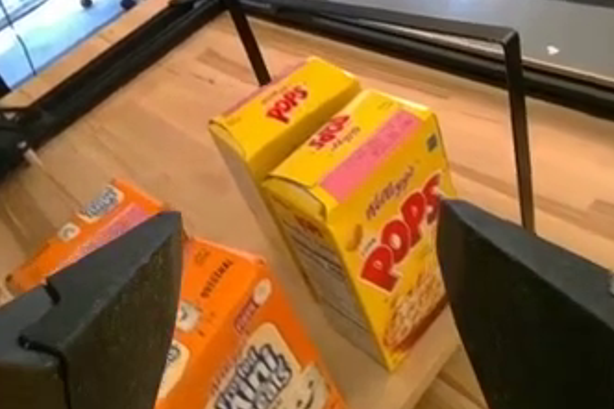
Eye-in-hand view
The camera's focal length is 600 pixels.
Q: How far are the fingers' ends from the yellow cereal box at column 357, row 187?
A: 144 mm
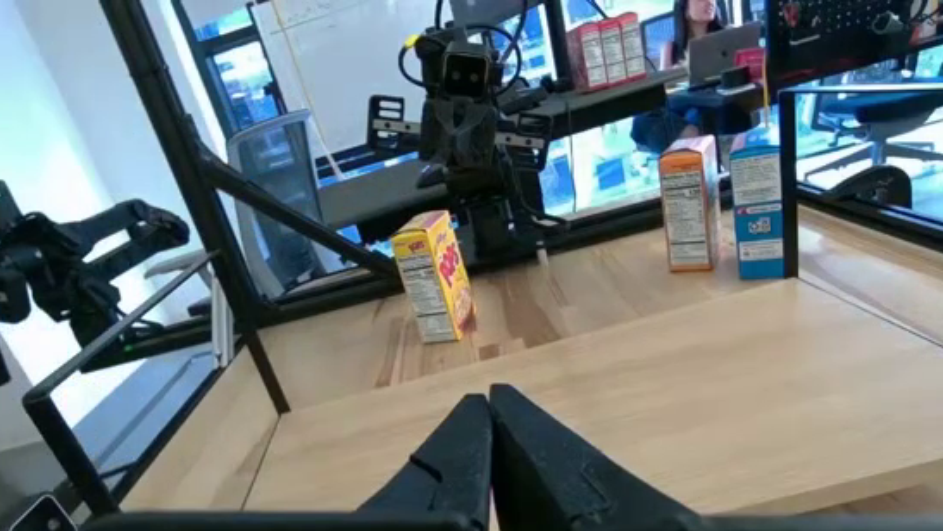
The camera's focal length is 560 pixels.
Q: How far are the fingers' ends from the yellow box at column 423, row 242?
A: 447 mm
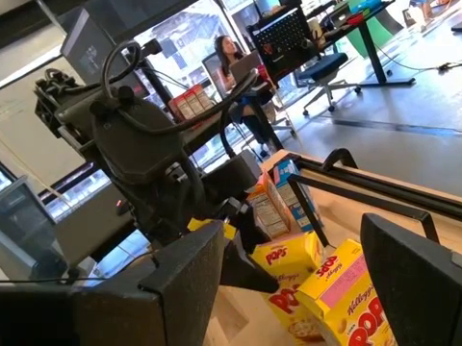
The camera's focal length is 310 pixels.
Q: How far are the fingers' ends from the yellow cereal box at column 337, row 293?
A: 166 mm
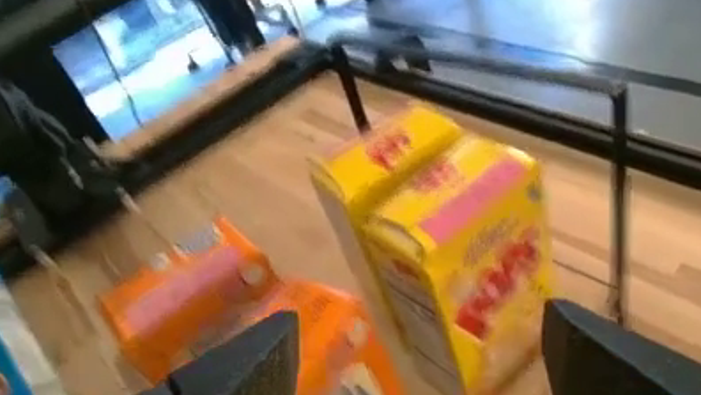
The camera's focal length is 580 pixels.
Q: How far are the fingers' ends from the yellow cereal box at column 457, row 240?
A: 130 mm
